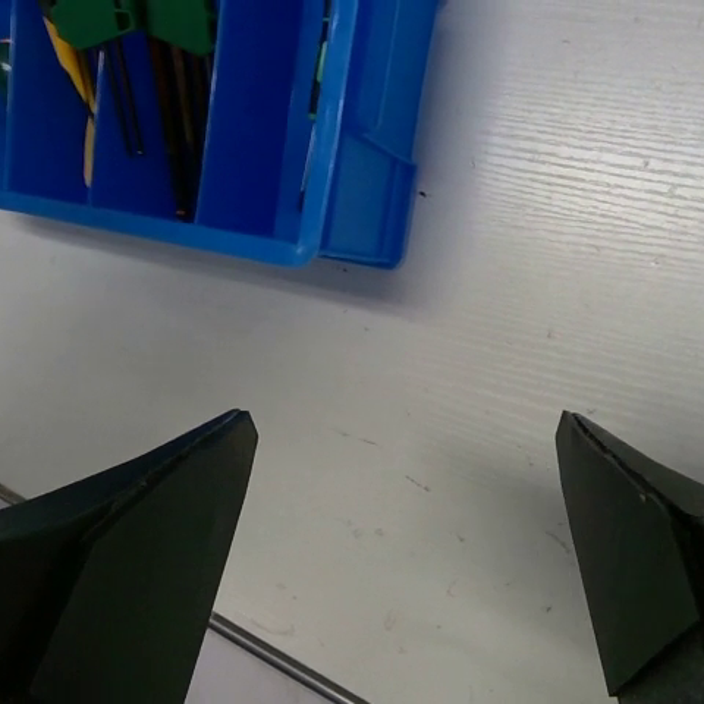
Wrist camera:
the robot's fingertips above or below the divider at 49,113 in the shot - below
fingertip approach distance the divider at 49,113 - 0.271 m
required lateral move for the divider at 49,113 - left
